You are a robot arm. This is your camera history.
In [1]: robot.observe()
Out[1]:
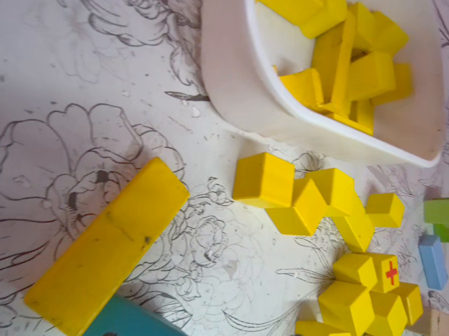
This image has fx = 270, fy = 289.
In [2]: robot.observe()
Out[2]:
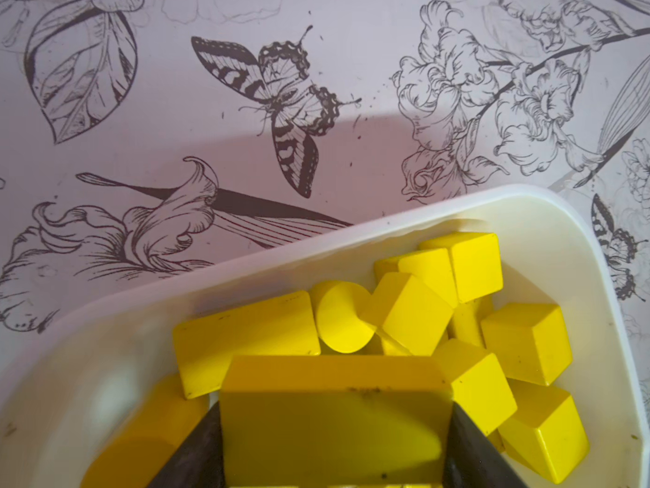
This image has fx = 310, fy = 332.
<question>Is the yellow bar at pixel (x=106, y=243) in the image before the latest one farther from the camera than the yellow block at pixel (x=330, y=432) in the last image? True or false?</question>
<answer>true</answer>
